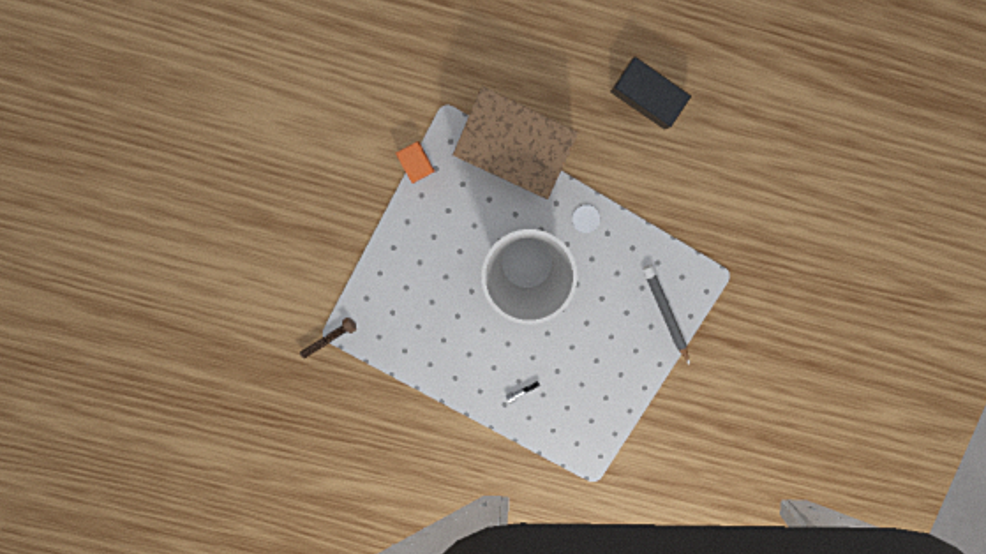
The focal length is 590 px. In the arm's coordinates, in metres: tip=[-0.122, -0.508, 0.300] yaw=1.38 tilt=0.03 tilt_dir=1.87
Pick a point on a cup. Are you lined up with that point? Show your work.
Cup: pixel (530, 276)
Going straight down, the gripper lands at: (557, 291)
Gap right in the image ≈ -0.020 m
Gap up in the image ≈ 0.005 m
Image right, in the arm's axes = (cos(yaw), sin(yaw)) = (cos(1.38), sin(1.38)) = (0.190, 0.982)
Image up, in the arm's axes = (-sin(yaw), cos(yaw)) = (-0.982, 0.190)
Move = gap right × image right + gap up × image up = -0.020 × (0.190, 0.982) + 0.005 × (-0.982, 0.190) = (-0.009, -0.019) m
Target = tip + move = (-0.122, -0.508) + (-0.009, -0.019) = (-0.131, -0.527) m
Distance to move = √((-0.009)² + (-0.019)²) = 0.021 m
Lined up (within 0.02 m)? 0.021 ≥ 0.02, so no
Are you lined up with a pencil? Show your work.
Pencil: pixel (665, 311)
Going straight down, the gripper lands at: (557, 291)
Gap right in the image ≈ 0.099 m
Gap up in the image ≈ -0.027 m
Image right, in the arm's axes = (cos(yaw), sin(yaw)) = (cos(1.38), sin(1.38)) = (0.190, 0.982)
Image up, in the arm's axes = (-sin(yaw), cos(yaw)) = (-0.982, 0.190)
Move = gap right × image right + gap up × image up = 0.099 × (0.190, 0.982) + (-0.027) × (-0.982, 0.190) = (0.045, 0.092) m
Target = tip + move = (-0.122, -0.508) + (0.045, 0.092) = (-0.077, -0.416) m
Distance to move = √(0.045² + 0.092²) = 0.102 m
Lined up (within 0.02 m)? 0.102 ≥ 0.02, so no
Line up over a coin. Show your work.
Coin: pixel (586, 219)
Going straight down, the gripper lands at: (557, 291)
Gap right in the image ≈ 0.028 m
Gap up in the image ≈ 0.053 m
Image right, in the arm's axes = (cos(yaw), sin(yaw)) = (cos(1.38), sin(1.38)) = (0.190, 0.982)
Image up, in the arm's axes = (-sin(yaw), cos(yaw)) = (-0.982, 0.190)
Move = gap right × image right + gap up × image up = 0.028 × (0.190, 0.982) + 0.053 × (-0.982, 0.190) = (-0.047, 0.038) m
Target = tip + move = (-0.122, -0.508) + (-0.047, 0.038) = (-0.169, -0.470) m
Distance to move = √((-0.047)² + 0.038²) = 0.060 m
Lined up before moving (within 0.02 m)? 0.060 ≥ 0.02, so no
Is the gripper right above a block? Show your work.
Block: pixel (415, 163)
Going straight down, the gripper lands at: (557, 291)
Gap right in the image ≈ -0.116 m
Gap up in the image ≈ 0.101 m
Image right, in the arm's axes = (cos(yaw), sin(yaw)) = (cos(1.38), sin(1.38)) = (0.190, 0.982)
Image up, in the arm's axes = (-sin(yaw), cos(yaw)) = (-0.982, 0.190)
Move = gap right × image right + gap up × image up = -0.116 × (0.190, 0.982) + 0.101 × (-0.982, 0.190) = (-0.121, -0.095) m
Target = tip + move = (-0.122, -0.508) + (-0.121, -0.095) = (-0.243, -0.603) m
Distance to move = √((-0.121)² + (-0.095)²) = 0.154 m
Lined up (within 0.02 m)? 0.154 ≥ 0.02, so no
